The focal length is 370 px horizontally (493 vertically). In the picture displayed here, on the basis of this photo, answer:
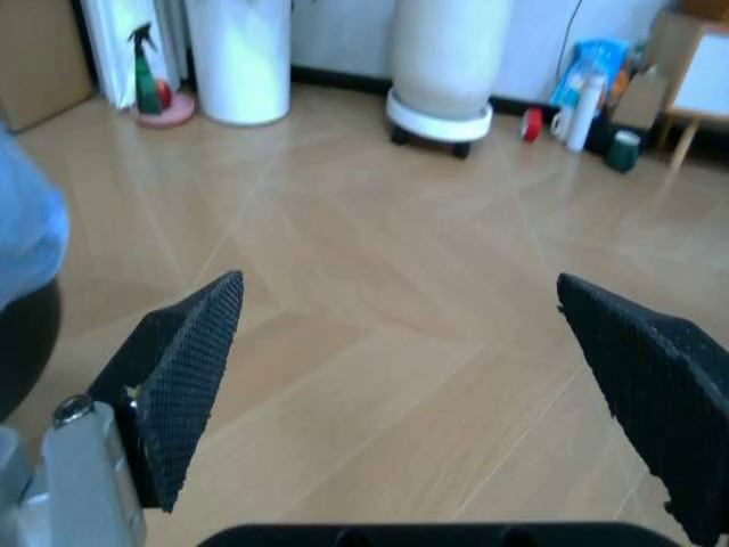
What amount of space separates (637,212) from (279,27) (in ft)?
4.209

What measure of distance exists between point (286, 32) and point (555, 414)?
1.257 meters

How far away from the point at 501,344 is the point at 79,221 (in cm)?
99.6

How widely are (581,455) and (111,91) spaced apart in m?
1.644

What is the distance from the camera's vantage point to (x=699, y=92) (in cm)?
130.4

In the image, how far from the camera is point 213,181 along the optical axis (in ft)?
3.495

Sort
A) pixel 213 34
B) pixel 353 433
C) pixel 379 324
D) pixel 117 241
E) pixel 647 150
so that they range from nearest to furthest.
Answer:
1. pixel 353 433
2. pixel 379 324
3. pixel 117 241
4. pixel 213 34
5. pixel 647 150

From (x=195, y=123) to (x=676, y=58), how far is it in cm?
175.4

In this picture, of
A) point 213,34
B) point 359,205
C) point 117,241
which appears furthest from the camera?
point 213,34

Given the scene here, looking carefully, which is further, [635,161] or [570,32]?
[570,32]

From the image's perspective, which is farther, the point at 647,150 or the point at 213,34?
the point at 647,150

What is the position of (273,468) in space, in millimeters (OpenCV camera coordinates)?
(-128, 210, 537)

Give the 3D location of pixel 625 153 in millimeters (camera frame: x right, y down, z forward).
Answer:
(971, -341, 1347)

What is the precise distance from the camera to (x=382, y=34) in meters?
1.648

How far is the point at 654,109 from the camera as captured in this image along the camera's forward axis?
1360 millimetres

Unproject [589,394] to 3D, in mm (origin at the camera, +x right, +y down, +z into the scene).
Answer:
(420, 163, 678)

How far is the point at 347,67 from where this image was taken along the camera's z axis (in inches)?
68.09

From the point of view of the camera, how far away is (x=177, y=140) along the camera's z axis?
4.017 feet

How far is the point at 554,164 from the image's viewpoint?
4.502 ft

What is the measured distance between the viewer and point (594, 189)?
1262 mm

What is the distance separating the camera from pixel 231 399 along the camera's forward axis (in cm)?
60.5

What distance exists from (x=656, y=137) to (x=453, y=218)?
120.3 cm

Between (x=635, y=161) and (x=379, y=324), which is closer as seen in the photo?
(x=379, y=324)
